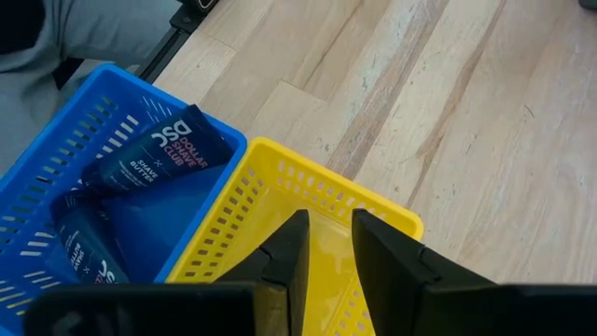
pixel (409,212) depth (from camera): 6.7in
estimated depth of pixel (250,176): 7.7in
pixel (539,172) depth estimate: 9.4in
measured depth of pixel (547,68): 10.4in
